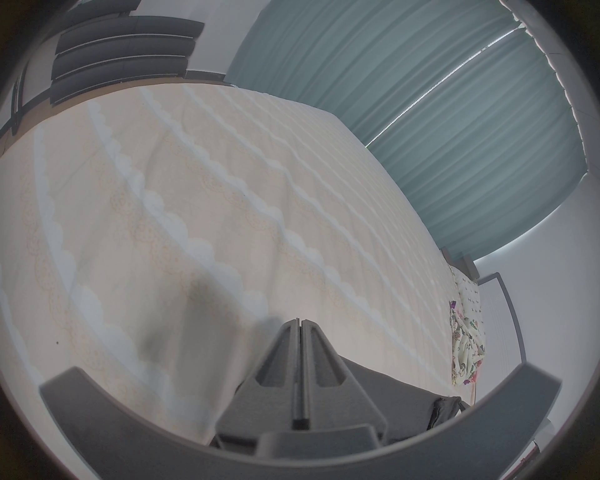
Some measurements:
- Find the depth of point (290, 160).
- 24.4 centimetres or so.
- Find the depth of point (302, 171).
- 25.0 centimetres or so.
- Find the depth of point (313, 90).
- 113.0 centimetres or so.
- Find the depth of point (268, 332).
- 10.7 centimetres or so.
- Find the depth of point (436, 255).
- 78.1 centimetres or so.
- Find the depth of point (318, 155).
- 32.8 centimetres or so.
